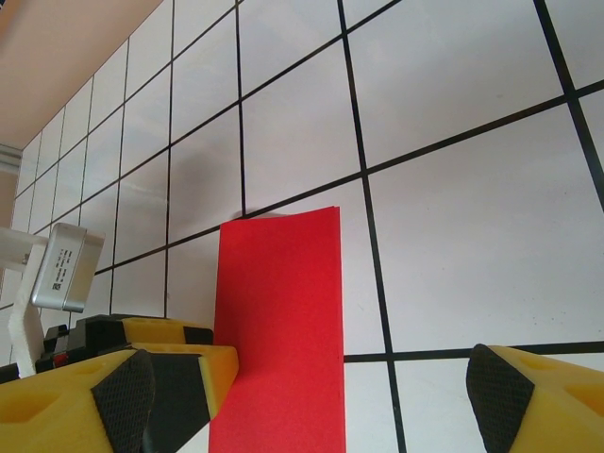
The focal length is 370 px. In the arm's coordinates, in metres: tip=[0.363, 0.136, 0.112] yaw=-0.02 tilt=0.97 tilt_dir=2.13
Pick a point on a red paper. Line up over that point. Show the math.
Red paper: at (279, 263)
Going straight down, the gripper lands at: (449, 355)
Error right in the image ≈ -0.100 m
Error up in the image ≈ 0.056 m
Image right, in the arm's axes = (cos(yaw), sin(yaw)) = (cos(-0.02), sin(-0.02)) = (1.000, -0.020)
Image up, in the arm's axes = (-sin(yaw), cos(yaw)) = (0.020, 1.000)
Move = error right × image right + error up × image up = -0.100 × (1.000, -0.020) + 0.056 × (0.020, 1.000) = (-0.099, 0.058) m
New position = tip + move = (0.363, 0.136) + (-0.099, 0.058) = (0.264, 0.194) m
Distance to move = √((-0.099)² + 0.058²) = 0.115 m
Lined up already (within 0.02 m)? 0.115 ≥ 0.02, so no
